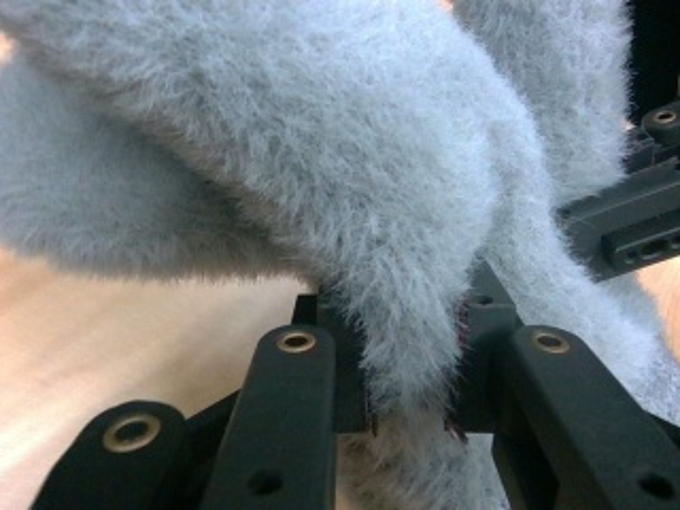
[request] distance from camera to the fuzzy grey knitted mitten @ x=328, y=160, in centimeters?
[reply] 7.5
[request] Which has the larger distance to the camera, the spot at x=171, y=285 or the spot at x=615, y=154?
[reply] spot at x=171, y=285
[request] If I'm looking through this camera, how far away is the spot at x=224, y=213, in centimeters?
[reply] 8.8
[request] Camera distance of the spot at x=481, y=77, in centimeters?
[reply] 8.8
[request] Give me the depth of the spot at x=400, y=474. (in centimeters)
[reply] 8.8
